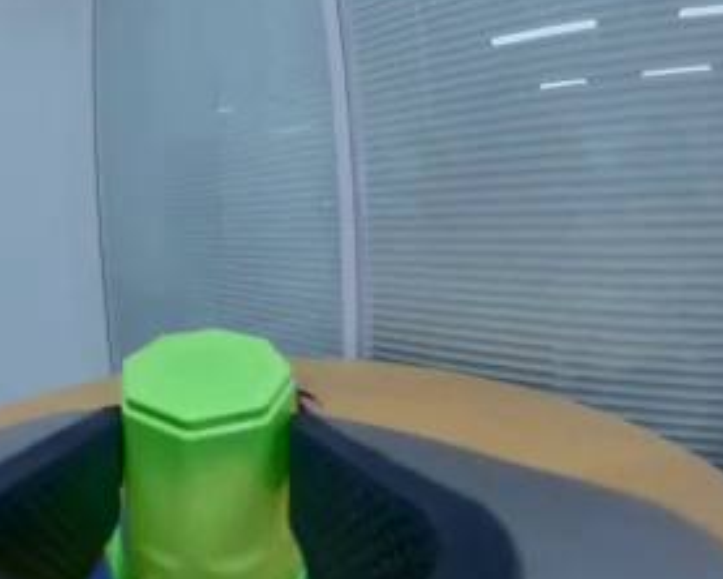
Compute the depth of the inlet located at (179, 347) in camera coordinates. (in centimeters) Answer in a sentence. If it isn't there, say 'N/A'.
N/A
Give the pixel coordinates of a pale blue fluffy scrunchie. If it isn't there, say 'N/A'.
N/A
